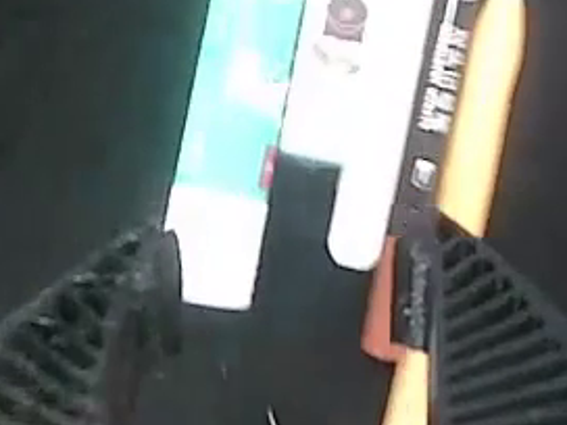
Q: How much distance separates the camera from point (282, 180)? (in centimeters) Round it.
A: About 21 cm from the camera.
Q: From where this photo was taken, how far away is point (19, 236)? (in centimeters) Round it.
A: 20 cm or so.
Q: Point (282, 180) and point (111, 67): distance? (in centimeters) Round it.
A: The distance is about 4 cm.
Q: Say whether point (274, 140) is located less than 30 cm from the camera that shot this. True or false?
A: true
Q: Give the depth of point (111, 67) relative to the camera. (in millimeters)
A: Estimated at 200 mm.
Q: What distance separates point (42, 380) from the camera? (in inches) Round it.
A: I'd estimate 4 in.
